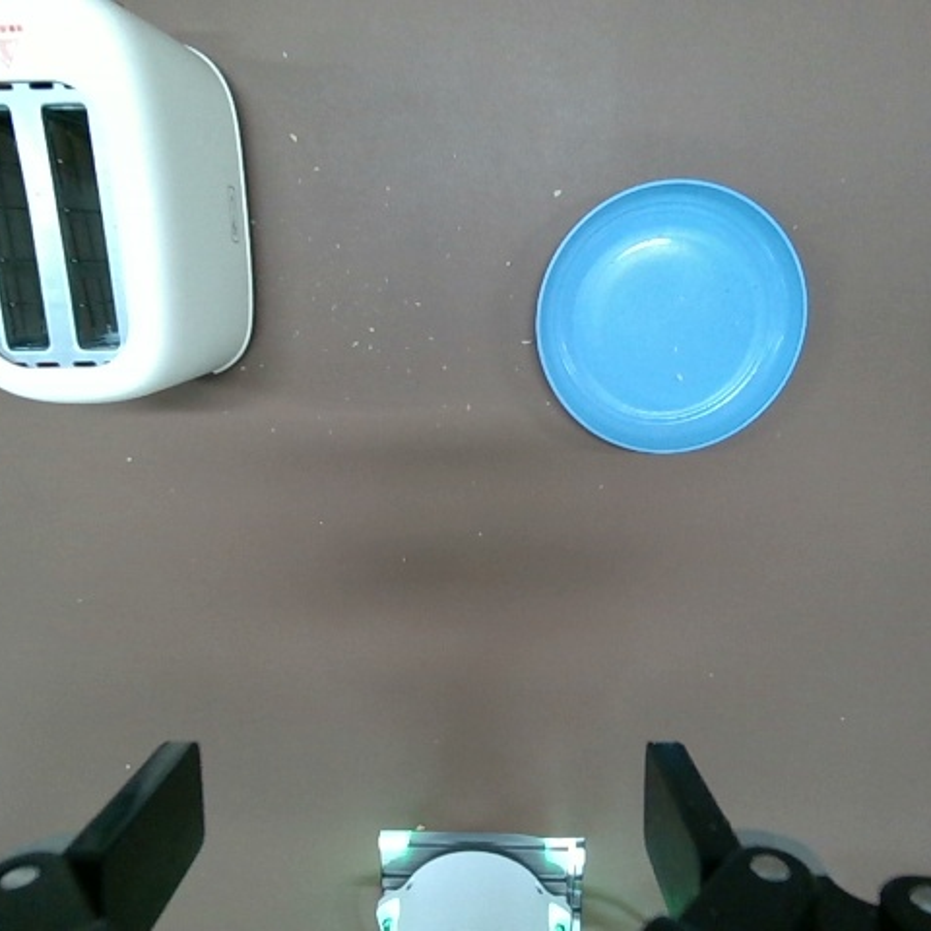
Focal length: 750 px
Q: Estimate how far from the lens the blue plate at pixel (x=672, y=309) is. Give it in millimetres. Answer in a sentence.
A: Along the camera's viewing axis, the blue plate at pixel (x=672, y=309) is 563 mm out.
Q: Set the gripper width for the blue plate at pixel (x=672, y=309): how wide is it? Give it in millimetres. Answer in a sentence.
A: The blue plate at pixel (x=672, y=309) is approximately 196 mm in width.
